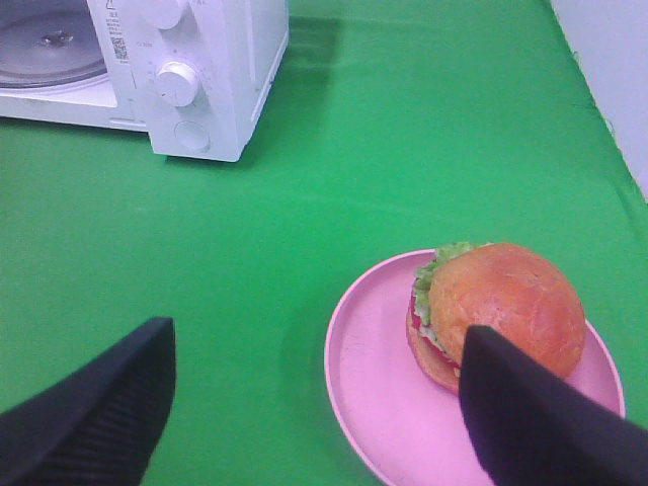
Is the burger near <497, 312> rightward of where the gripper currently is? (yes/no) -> Yes.
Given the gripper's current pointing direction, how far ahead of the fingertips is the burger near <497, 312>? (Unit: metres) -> Around 0.164 m forward.
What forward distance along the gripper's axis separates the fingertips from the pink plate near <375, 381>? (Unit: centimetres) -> 20.1 cm.
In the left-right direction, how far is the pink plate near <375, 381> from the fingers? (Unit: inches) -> 1.6 in to the right to line up with the pink plate near <375, 381>.
